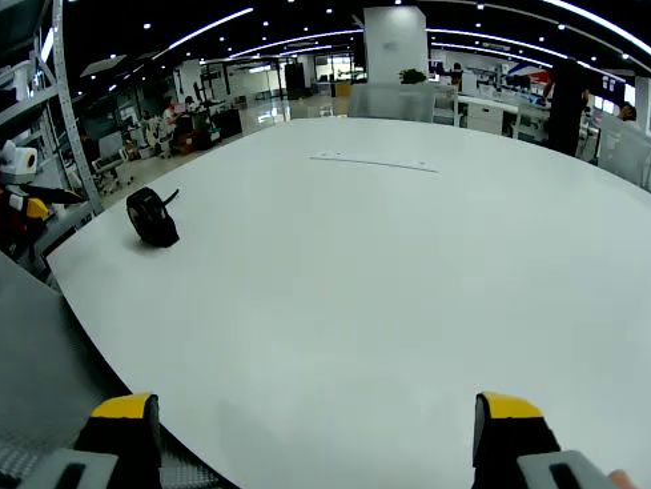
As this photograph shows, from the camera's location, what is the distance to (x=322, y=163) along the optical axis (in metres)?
0.64

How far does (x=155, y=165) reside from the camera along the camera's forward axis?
4018 millimetres

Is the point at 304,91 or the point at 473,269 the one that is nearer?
the point at 473,269

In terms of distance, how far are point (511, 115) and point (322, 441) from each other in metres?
3.25

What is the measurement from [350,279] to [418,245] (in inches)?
4.13

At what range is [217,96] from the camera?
17.445ft

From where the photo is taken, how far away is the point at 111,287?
1.045 feet

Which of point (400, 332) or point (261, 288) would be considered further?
point (261, 288)

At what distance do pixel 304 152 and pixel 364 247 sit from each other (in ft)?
1.57

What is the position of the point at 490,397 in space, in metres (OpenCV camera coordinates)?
(0.068, 0.060, 0.087)

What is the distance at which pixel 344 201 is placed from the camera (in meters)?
0.46

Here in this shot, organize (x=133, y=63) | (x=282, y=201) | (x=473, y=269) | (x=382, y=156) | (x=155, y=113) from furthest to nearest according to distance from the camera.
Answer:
1. (x=155, y=113)
2. (x=133, y=63)
3. (x=382, y=156)
4. (x=282, y=201)
5. (x=473, y=269)

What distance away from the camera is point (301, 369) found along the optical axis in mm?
209

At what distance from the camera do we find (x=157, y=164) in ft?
13.32

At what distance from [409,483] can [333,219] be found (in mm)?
341

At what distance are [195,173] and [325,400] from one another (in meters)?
0.71

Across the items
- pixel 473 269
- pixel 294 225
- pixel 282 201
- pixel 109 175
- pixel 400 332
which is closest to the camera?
pixel 400 332

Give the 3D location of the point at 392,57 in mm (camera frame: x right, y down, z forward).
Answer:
(1257, -3536, 4358)

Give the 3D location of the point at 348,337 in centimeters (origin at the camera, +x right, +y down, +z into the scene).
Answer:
(2.0, 8.0, 23.3)

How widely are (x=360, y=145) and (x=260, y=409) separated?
0.72 meters

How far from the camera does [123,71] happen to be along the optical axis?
13.885 feet

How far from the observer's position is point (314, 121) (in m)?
1.18

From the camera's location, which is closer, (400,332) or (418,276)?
(400,332)
